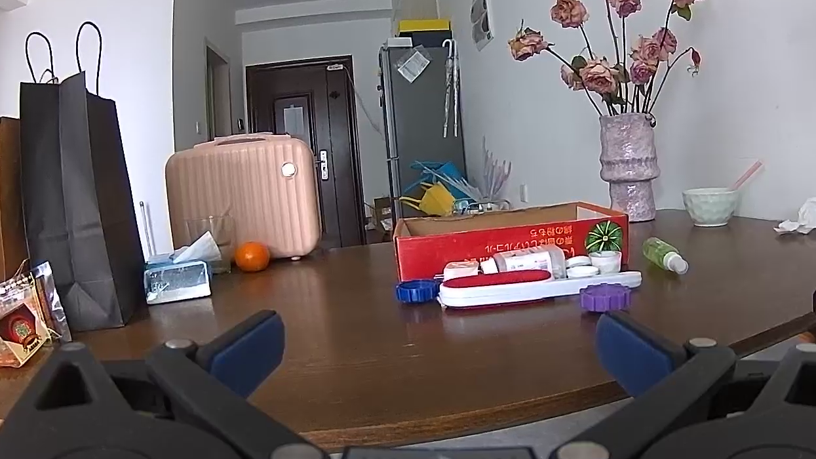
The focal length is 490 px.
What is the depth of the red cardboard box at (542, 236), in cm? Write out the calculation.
Physical span ≈ 32.5 cm
Edges: (395, 248), (628, 230)
Apparent span = √((628 - 395)² + (248 - 230)²) = 234 px
Distance = focal length × physical span / apparent span = 490 × 32.5 / 234 = 68.1 cm
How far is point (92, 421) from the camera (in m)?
0.055
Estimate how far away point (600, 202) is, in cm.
167.5
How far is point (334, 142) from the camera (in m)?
5.192
